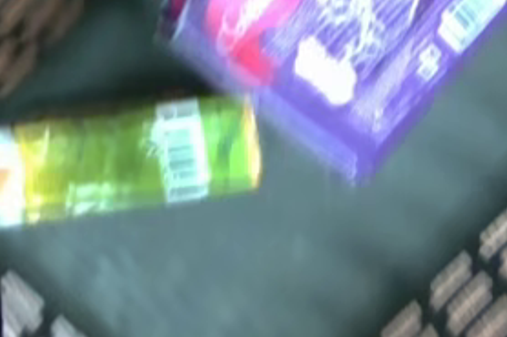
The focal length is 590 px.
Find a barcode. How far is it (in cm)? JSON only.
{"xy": [179, 119], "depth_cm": 26.5}
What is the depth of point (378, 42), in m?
0.25
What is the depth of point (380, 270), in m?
0.33
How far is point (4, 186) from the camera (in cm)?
27.1
